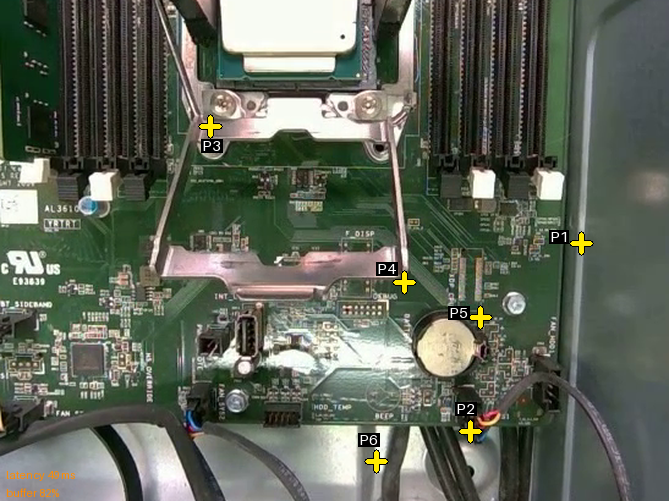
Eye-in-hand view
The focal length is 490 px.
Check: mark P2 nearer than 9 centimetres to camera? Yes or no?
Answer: No
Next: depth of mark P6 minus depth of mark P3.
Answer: 3.4 centimetres
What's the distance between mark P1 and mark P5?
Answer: 4.1 centimetres
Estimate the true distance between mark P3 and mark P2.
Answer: 12.8 centimetres
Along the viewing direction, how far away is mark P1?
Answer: 15.7 centimetres
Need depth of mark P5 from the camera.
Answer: 16.7 centimetres
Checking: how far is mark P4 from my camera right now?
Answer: 16.5 centimetres
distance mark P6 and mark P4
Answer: 7.4 centimetres
